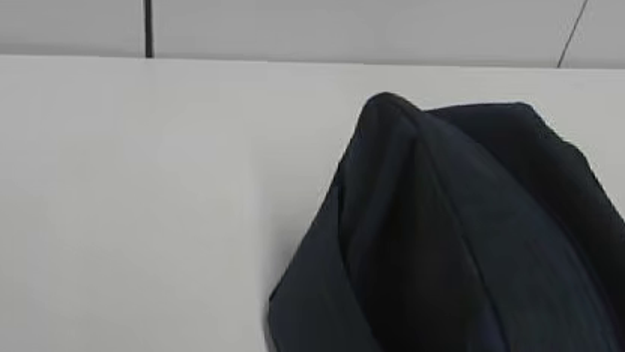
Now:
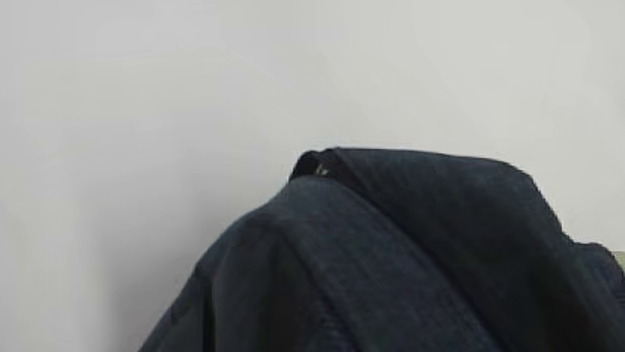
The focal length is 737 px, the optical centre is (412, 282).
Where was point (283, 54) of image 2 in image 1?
hidden
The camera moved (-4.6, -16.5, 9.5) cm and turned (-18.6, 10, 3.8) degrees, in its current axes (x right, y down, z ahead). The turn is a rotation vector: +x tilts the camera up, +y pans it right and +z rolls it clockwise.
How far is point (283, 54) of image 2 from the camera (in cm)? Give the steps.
Match in image 1: hidden, so can't triangulate
Depth ≈ 42.5 cm
